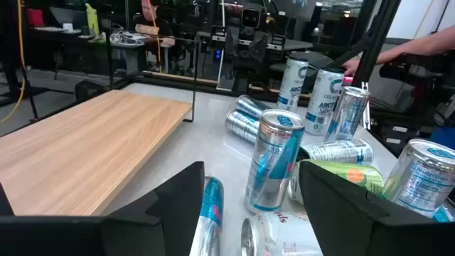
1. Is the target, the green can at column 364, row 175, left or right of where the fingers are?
Easy: right.
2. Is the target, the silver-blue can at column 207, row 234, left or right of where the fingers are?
Easy: left.
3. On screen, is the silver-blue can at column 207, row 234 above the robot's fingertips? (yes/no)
No.
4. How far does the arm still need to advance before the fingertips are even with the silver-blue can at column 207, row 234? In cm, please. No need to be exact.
8 centimeters.
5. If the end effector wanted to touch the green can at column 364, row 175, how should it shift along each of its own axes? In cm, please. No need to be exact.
It's 18 centimeters right, 11 centimeters down and 19 centimeters forward.
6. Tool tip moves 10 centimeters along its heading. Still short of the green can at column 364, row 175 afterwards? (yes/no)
yes
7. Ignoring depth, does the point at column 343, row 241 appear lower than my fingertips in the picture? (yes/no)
Yes.
